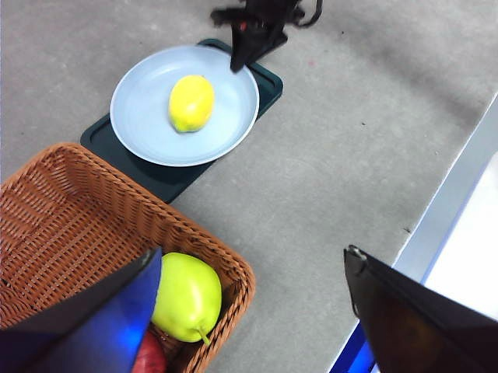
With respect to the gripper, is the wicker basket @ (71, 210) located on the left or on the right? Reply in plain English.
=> Confirmed: left.
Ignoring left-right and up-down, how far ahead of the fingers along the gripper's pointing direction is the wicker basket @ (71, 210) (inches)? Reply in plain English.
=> Close to 10.9 inches.
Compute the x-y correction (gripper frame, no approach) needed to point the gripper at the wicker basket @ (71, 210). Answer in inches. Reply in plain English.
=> The gripper should go 8.8 inches left and 4.2 inches down.
